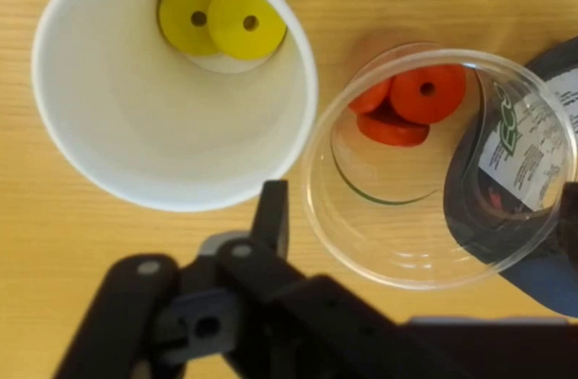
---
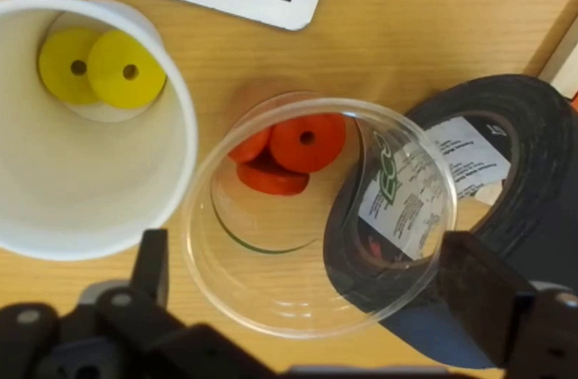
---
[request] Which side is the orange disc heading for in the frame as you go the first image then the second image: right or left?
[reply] Left
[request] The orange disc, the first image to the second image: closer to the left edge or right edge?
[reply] Left edge
